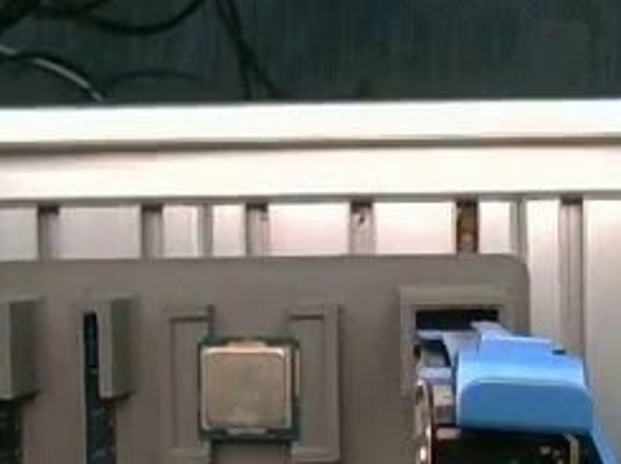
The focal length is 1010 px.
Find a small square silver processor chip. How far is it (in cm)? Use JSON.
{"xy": [247, 373], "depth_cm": 36.2}
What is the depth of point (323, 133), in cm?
38.1
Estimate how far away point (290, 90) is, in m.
1.226
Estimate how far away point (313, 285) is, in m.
0.372
